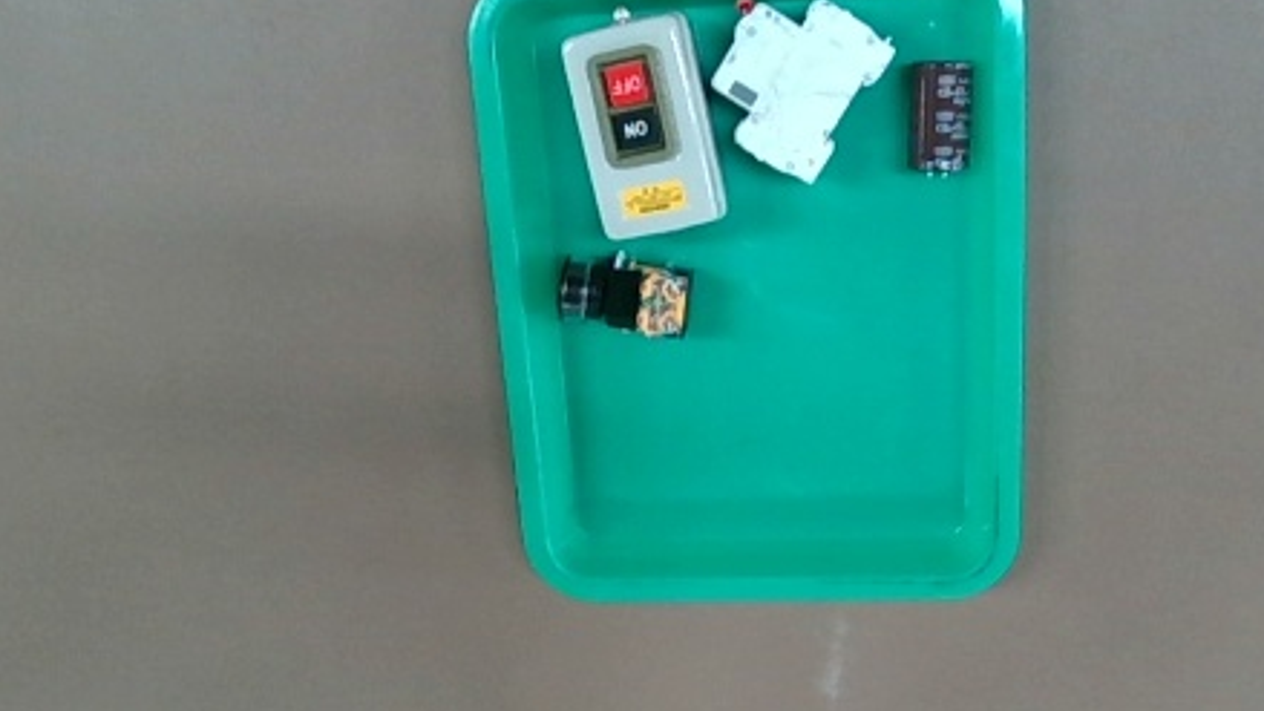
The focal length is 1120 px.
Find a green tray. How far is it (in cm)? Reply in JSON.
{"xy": [813, 447], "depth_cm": 60.4}
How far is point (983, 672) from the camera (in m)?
0.630
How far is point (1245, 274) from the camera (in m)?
0.551
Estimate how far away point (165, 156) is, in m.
0.603
